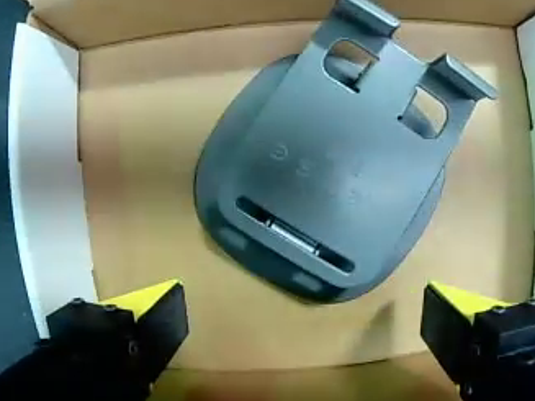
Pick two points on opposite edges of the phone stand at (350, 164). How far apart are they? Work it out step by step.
Physical size ≈ 7.9 cm
Edges: (242, 90), (430, 219)
Size in pixels = √((430 - 242)² + (219 - 90)²) = 228 px
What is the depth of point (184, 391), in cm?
10.4
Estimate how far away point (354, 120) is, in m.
0.100
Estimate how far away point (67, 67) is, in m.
0.107
